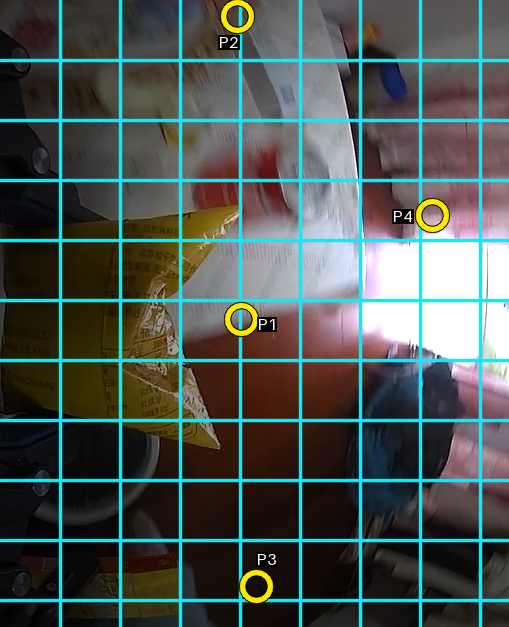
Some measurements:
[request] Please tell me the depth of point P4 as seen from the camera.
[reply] Roughly 117.1 cm
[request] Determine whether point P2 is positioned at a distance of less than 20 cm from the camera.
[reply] No
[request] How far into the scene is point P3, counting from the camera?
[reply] Roughly 114.2 cm
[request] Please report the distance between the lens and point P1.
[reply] Roughly 36.8 cm
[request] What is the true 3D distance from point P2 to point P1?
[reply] Roughly 35.7 cm
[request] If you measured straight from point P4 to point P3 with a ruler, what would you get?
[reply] Roughly 157.9 cm
